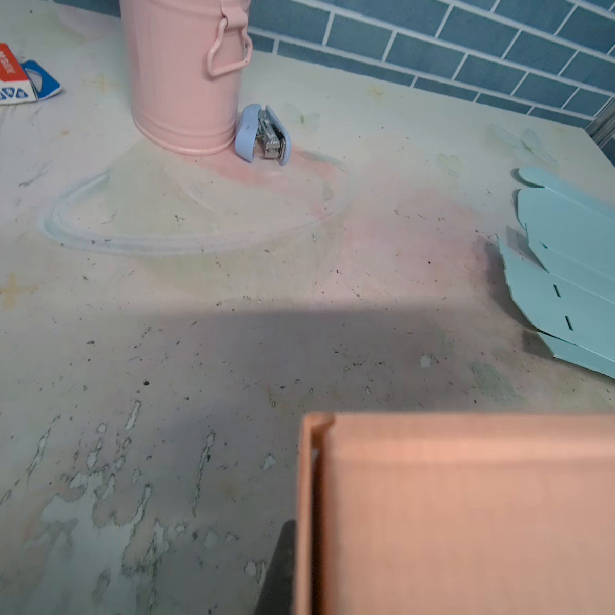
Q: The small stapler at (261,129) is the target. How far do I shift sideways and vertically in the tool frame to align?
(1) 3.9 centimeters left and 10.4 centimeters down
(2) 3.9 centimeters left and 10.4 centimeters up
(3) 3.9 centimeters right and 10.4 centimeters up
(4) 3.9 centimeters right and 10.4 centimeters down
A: (2)
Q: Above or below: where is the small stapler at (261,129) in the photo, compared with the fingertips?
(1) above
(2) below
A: (1)
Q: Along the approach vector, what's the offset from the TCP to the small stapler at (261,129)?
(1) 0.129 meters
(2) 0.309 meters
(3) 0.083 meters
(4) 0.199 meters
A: (2)
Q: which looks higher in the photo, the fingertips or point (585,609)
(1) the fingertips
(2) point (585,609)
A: (1)
